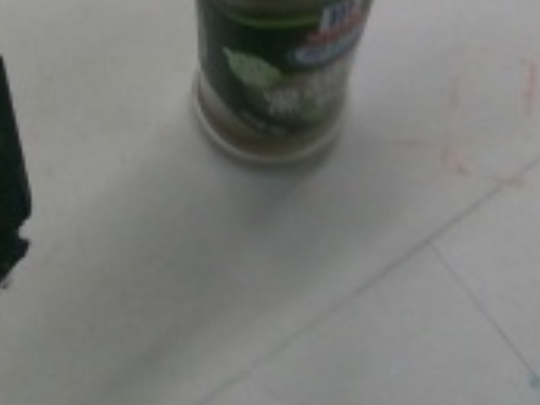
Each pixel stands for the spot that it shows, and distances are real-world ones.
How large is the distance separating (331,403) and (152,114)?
8.8 cm

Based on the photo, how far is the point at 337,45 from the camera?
136mm

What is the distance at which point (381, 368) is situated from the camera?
0.538 ft

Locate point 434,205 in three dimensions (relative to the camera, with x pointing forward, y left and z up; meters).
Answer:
(0.180, -0.044, -0.001)

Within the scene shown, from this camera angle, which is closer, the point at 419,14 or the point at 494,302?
the point at 494,302

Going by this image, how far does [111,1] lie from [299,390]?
0.121 meters

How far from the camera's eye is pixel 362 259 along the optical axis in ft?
0.570

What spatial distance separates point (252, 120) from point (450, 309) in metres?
0.068

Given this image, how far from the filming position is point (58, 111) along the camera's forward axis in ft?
0.607

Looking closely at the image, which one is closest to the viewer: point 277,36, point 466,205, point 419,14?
point 277,36

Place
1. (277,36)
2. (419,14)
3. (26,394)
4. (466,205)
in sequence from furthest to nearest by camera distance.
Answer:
(419,14) → (466,205) → (26,394) → (277,36)

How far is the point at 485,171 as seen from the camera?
18.4cm

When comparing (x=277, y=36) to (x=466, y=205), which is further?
(x=466, y=205)

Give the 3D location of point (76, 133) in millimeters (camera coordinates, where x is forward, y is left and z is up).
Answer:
(183, 50, 19)

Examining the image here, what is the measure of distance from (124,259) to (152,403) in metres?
0.035

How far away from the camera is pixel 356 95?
0.628 feet

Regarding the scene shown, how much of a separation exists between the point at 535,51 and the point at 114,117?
125 mm

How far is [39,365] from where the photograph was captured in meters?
0.161

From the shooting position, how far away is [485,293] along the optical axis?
6.76 inches

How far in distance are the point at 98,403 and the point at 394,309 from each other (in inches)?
2.82

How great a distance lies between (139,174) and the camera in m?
0.180

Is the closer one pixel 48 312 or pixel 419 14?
pixel 48 312

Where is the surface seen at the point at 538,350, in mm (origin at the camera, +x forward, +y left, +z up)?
(167, -67, -36)
